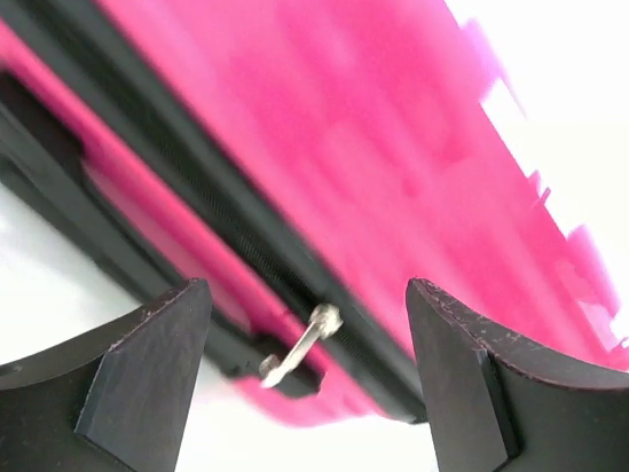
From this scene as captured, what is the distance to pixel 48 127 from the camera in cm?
17.9

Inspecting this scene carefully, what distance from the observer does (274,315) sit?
22.3 cm

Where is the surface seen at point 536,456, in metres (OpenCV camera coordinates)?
(0.031, 0.031, 0.061)

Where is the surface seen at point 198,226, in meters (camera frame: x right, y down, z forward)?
(-0.051, -0.005, 0.197)

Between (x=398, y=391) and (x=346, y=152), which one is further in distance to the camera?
(x=398, y=391)

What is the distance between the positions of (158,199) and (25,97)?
0.06m

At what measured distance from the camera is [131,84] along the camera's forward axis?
164 mm

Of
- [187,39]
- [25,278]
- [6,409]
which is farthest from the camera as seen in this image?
[25,278]

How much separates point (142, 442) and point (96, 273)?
0.570 feet

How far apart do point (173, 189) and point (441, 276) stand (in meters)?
0.13

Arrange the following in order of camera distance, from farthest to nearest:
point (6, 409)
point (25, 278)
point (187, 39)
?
point (25, 278) > point (187, 39) > point (6, 409)

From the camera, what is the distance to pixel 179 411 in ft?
0.39

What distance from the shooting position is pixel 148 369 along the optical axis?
0.322 ft

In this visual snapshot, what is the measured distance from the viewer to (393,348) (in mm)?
231

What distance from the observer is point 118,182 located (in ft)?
0.64

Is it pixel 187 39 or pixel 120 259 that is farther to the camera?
pixel 120 259

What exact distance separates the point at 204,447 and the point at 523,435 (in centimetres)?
24.3

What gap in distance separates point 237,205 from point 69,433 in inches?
4.96

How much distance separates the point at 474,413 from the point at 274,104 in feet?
0.42

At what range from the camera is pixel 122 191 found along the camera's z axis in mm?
198

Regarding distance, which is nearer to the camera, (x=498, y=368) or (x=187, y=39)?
(x=498, y=368)

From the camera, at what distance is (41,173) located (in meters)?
0.19

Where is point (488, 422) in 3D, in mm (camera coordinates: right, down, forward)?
(30, 32, 76)
